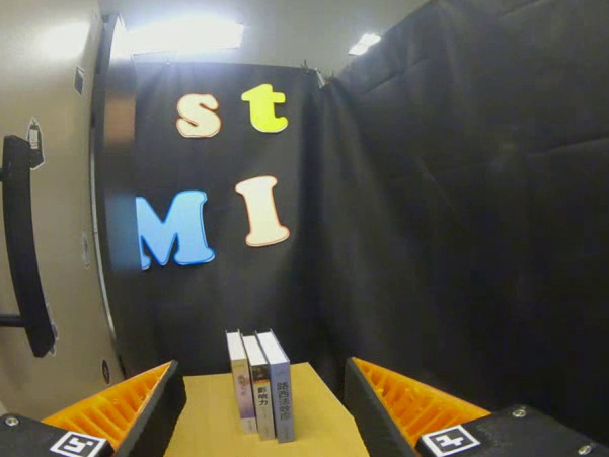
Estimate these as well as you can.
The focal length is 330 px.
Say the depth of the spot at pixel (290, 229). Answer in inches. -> 48.6 inches
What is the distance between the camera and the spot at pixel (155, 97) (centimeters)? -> 114.5 centimeters
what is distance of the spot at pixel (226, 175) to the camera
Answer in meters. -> 1.195 meters
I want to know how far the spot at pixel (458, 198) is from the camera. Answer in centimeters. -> 76.4 centimeters
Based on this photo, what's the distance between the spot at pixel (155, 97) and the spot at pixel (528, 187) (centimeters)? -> 133.5 centimeters
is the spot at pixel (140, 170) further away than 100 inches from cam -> No
